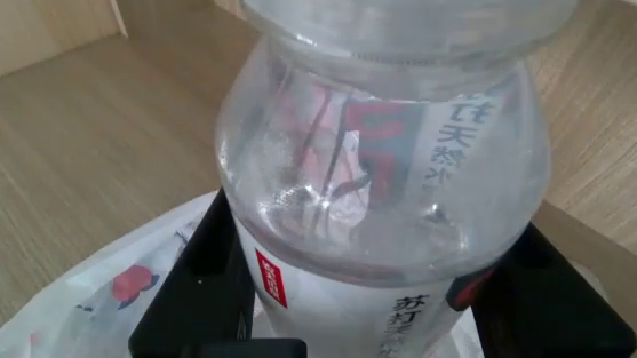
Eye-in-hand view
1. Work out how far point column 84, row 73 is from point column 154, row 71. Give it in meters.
0.079 meters
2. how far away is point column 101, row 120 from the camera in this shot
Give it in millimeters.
385 millimeters from the camera.
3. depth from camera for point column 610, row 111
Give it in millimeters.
The depth is 271 millimeters.
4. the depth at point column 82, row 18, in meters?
Roughly 0.449 meters from the viewpoint.
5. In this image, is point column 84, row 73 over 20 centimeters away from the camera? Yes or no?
Yes
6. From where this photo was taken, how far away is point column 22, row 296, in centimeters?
Point column 22, row 296 sits about 27.0 centimeters away.
